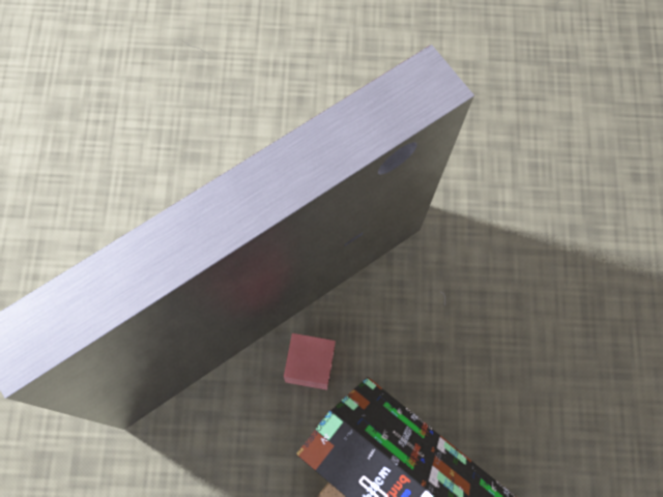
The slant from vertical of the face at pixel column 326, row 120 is 90 degrees.
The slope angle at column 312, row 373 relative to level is 0 degrees.
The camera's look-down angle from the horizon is 73 degrees.
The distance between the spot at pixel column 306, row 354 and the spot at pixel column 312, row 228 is 11.6 centimeters.
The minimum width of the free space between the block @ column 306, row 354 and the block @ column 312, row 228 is 1.2 centimeters.
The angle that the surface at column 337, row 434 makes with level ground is 20 degrees.
